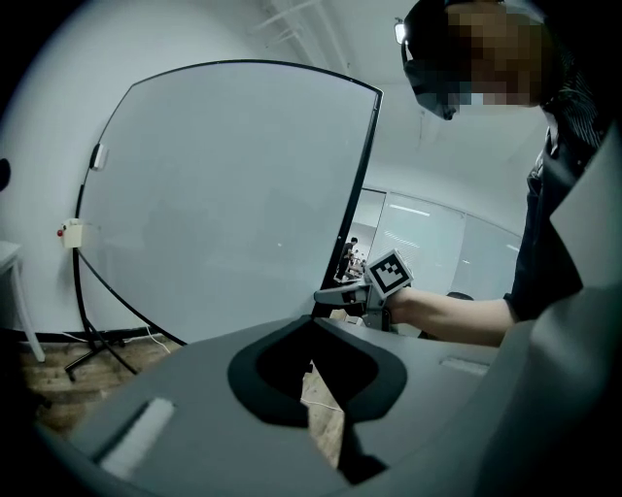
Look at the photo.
Compute the depth of pixel column 413, row 308 in camera coordinates. [millimeters] Use a full sentence. -> Along the camera's viewing axis, pixel column 413, row 308 is 196mm out.
depth of pixel column 229, row 343
[millimeters] Use a full sentence. -> Along the camera's viewing axis, pixel column 229, row 343 is 70mm out.
What's the depth to pixel column 390, row 315, in millimeters? Use a full sentence. -> Pixel column 390, row 315 appears at a camera distance of 221mm.
Depth estimate for pixel column 231, row 352, please. [millimeters] Use a full sentence. -> Seen from the camera, pixel column 231, row 352 lies at a depth of 62mm.
What's the distance from my viewpoint to pixel column 213, row 357, in millimeters? Use a full sentence. -> The depth of pixel column 213, row 357 is 55mm.
